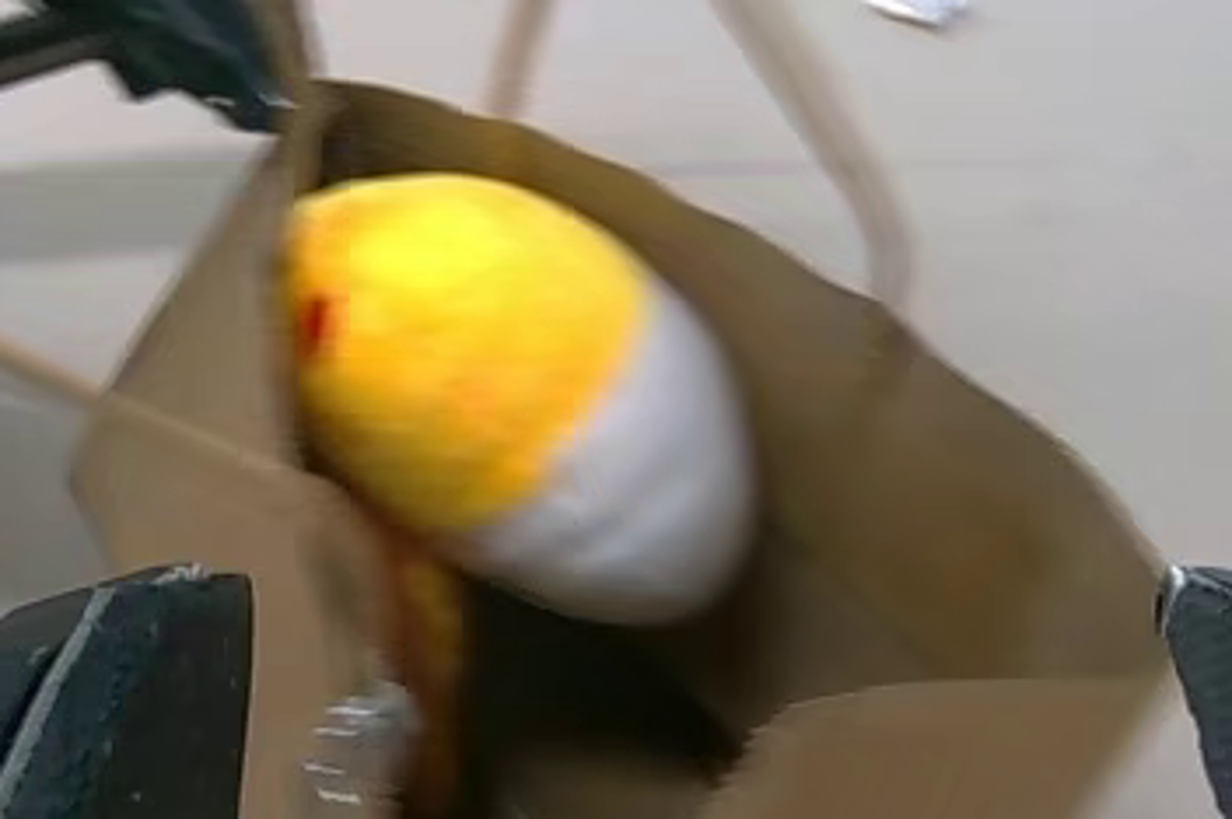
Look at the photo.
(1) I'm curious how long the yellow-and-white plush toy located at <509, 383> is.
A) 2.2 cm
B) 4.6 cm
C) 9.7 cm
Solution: C
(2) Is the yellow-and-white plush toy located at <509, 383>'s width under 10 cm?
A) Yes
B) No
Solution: A
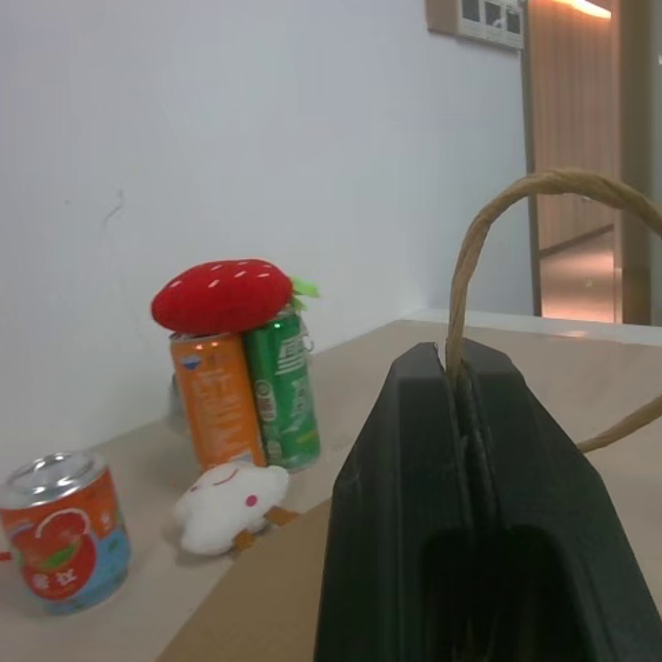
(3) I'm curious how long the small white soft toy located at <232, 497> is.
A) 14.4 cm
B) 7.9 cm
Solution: B
